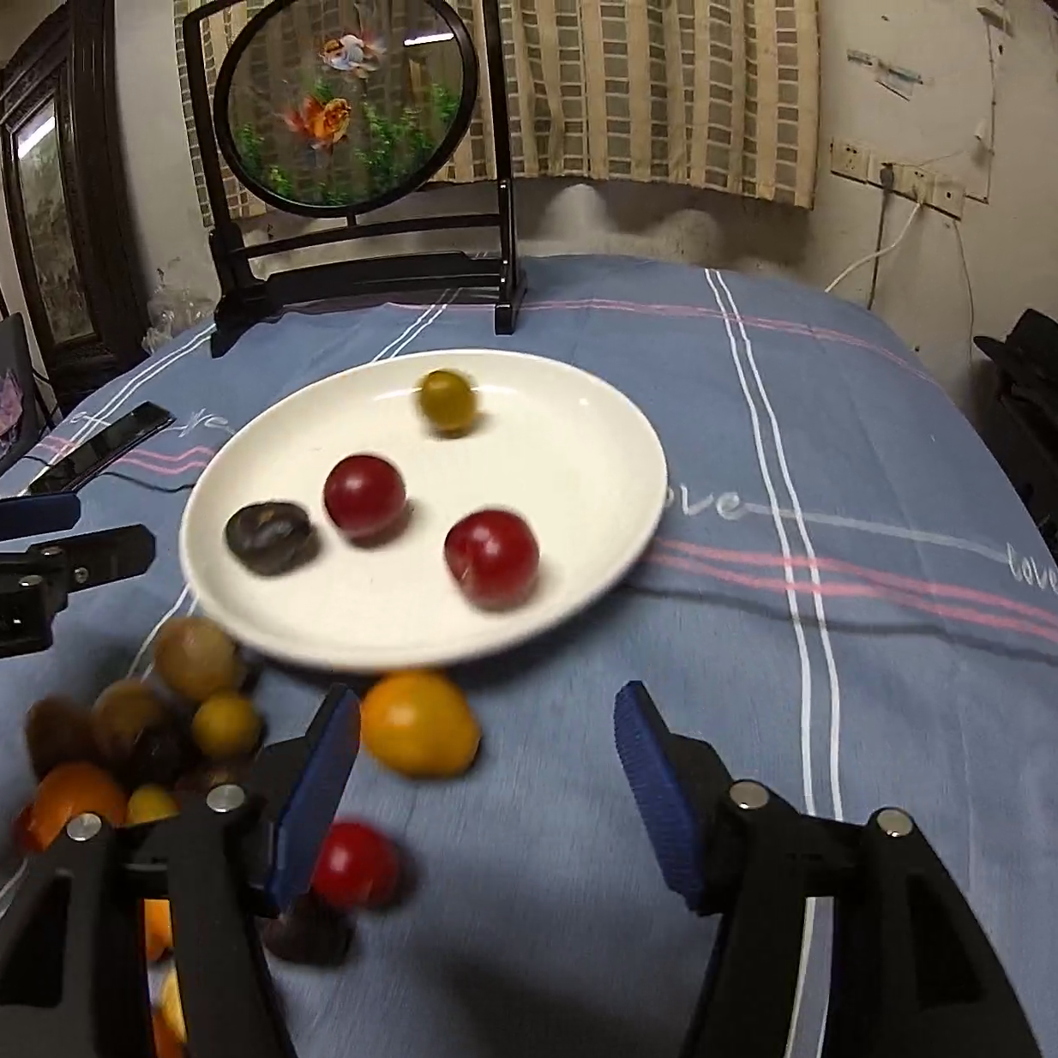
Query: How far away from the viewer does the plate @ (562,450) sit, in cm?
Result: 29.8 centimetres
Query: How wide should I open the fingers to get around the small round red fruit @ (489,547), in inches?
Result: 1.4 inches
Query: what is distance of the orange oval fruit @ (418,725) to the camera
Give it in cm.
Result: 16.5 centimetres
